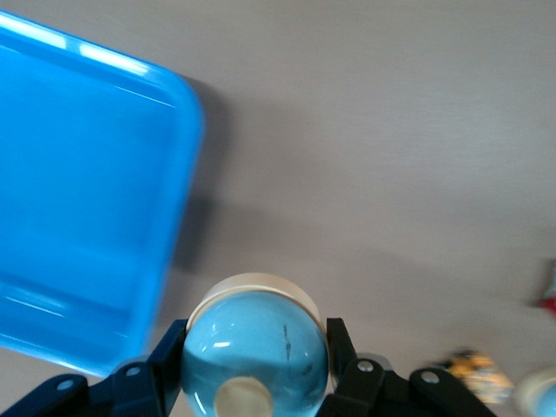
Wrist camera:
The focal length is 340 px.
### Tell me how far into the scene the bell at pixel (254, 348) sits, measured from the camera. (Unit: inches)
4.6

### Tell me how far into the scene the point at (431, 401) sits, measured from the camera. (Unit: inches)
3.7

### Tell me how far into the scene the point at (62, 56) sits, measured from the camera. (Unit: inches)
9.2

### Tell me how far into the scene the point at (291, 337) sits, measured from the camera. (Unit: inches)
4.8

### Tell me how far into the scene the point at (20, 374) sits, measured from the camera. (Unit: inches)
13.2

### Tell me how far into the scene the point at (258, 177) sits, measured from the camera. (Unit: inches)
10.5

